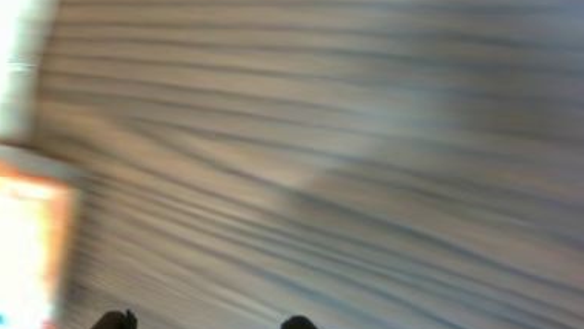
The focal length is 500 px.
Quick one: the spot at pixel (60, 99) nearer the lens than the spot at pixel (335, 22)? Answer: no
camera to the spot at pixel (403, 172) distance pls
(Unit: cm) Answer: 14.8
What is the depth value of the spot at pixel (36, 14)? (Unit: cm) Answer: 17.6
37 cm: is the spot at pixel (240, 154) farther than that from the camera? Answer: no
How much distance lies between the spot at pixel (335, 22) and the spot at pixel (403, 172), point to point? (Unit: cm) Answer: 4.7
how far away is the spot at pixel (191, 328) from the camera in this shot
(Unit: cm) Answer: 18.2
